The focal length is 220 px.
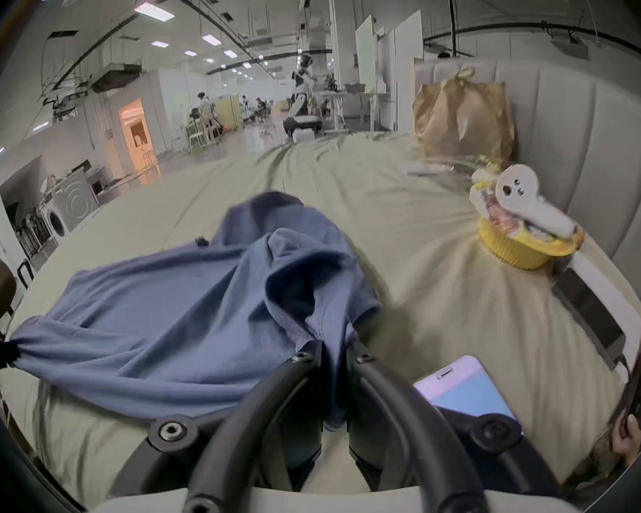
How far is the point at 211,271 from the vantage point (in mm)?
249

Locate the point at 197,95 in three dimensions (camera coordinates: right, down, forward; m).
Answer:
(-3.771, -4.734, 4.618)

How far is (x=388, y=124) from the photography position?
3100mm

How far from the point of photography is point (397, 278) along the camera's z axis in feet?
0.76

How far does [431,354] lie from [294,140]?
3388 millimetres

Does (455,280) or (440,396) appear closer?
(440,396)

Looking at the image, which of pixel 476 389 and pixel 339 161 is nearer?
pixel 476 389

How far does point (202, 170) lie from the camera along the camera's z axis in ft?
2.40

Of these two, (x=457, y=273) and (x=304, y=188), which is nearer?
(x=457, y=273)

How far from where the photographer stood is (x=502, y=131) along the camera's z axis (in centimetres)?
33.3

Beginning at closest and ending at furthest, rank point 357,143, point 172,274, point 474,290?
point 474,290
point 172,274
point 357,143

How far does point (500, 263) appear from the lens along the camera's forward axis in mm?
223

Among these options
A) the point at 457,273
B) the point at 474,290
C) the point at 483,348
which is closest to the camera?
the point at 483,348

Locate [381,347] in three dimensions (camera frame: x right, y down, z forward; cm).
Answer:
(5.3, 8.1, 17.6)

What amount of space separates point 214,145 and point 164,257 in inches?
218.84

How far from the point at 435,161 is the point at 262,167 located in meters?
0.49

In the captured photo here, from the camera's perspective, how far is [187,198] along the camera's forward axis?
0.51m

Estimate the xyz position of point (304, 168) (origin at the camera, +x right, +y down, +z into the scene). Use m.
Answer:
(-0.043, -0.230, 0.539)

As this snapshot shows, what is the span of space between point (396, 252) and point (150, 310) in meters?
0.32

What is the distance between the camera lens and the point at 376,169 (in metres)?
0.48

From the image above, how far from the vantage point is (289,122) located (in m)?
3.37

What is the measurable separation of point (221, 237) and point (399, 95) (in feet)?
11.05

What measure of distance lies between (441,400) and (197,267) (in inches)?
11.99
